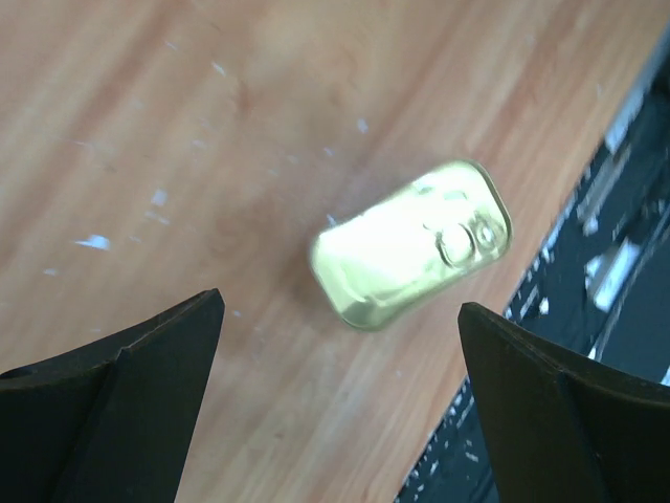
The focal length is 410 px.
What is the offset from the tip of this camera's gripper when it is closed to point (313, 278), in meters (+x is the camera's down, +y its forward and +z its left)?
(-0.005, 0.091, 0.016)

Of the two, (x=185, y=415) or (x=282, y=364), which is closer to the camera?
(x=185, y=415)

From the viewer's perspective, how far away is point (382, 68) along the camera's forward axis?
25.1cm

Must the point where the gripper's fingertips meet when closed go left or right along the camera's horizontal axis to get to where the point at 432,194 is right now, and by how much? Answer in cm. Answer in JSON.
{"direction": "right", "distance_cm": 4.6}

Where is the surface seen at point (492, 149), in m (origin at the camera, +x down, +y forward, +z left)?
(-0.067, 0.259, -0.096)

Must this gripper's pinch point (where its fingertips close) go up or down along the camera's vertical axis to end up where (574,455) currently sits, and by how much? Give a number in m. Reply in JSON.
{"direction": "down", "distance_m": 0.019}

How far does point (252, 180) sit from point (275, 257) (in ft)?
0.152

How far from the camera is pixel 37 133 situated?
0.222 m

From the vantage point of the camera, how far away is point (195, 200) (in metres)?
0.233

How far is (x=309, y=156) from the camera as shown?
9.55 inches

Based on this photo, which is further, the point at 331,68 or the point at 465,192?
the point at 331,68

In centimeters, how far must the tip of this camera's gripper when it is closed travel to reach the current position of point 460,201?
9.4

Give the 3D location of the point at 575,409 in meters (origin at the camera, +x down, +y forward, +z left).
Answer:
(0.029, 0.076, -0.044)

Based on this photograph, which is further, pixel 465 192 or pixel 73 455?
pixel 465 192

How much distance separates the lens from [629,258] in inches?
10.62

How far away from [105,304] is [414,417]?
19.0 cm

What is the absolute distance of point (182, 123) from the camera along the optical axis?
23.3cm

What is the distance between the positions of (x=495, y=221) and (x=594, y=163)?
0.383 feet

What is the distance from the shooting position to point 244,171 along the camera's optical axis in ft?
0.778

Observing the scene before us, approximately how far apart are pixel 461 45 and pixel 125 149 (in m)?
0.214

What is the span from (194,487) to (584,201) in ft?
0.975

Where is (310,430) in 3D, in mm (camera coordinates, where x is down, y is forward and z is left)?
(102, 238, 18)

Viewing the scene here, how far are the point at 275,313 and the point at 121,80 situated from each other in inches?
6.25

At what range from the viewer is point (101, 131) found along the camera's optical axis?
22.6 cm

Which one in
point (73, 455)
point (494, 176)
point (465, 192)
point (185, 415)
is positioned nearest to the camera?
point (73, 455)

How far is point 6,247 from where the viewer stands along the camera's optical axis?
0.715 ft

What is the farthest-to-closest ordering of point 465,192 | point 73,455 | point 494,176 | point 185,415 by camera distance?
point 494,176
point 465,192
point 185,415
point 73,455
